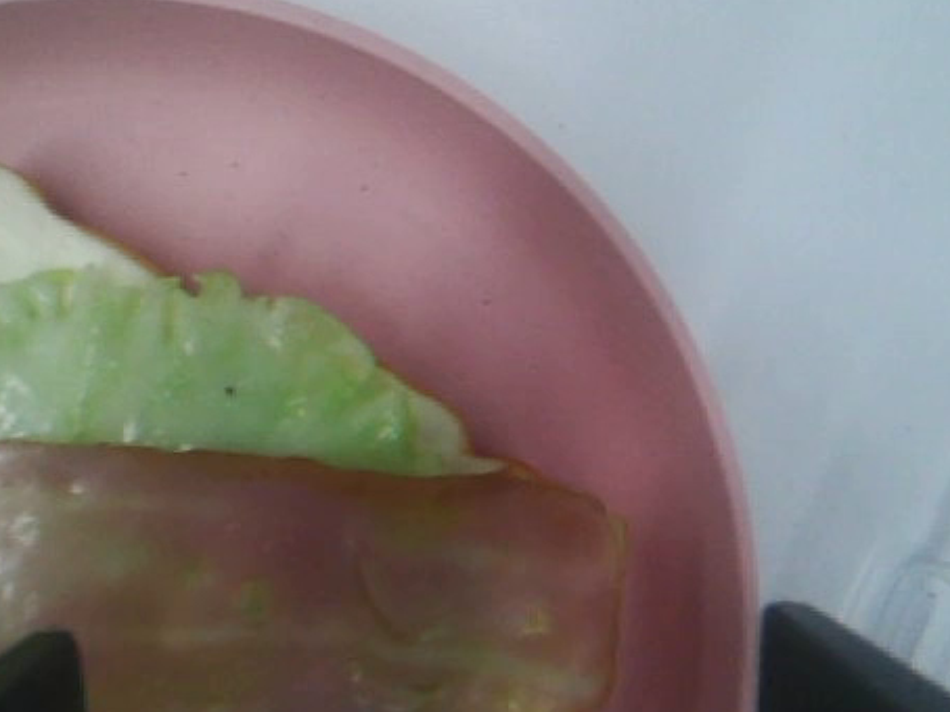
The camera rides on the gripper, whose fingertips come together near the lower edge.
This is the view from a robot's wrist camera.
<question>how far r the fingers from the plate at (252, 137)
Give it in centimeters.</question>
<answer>Approx. 10.9 cm</answer>
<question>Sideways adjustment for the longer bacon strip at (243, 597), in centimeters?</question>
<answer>Left by 2.4 cm</answer>
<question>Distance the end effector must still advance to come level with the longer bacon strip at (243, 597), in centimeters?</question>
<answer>Approx. 3.3 cm</answer>
